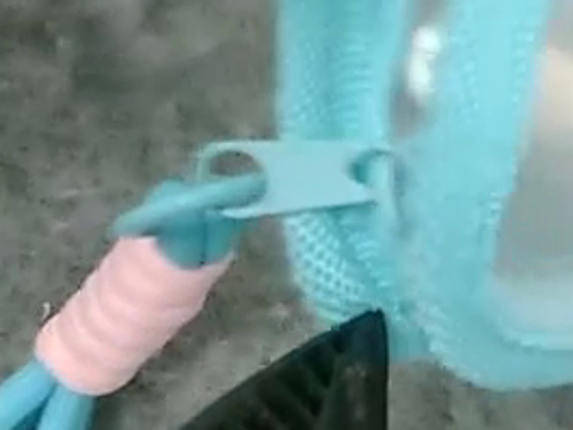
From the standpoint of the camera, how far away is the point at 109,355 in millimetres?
152

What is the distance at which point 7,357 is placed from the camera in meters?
0.165

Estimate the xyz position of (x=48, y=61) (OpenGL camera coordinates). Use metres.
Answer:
(-0.038, 0.025, -0.168)

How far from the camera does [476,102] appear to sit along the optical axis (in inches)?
4.38

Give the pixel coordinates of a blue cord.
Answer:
(35, 418)

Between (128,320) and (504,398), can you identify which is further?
(504,398)

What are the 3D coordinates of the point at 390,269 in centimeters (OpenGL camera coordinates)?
(1.3, -0.7, -12.7)

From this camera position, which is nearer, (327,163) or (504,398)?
(327,163)

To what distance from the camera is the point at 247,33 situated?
17.4cm

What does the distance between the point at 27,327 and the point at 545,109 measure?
9.5 cm

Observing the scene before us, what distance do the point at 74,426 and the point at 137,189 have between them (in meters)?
0.039

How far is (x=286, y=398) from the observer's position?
0.111 metres

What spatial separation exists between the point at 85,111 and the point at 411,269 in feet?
0.234

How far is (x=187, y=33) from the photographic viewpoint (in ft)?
0.565

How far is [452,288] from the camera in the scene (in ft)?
0.391

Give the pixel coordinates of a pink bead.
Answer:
(132, 303)

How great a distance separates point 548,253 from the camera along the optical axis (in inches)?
6.62

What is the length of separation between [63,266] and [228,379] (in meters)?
0.032

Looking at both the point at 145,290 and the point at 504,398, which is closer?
the point at 145,290
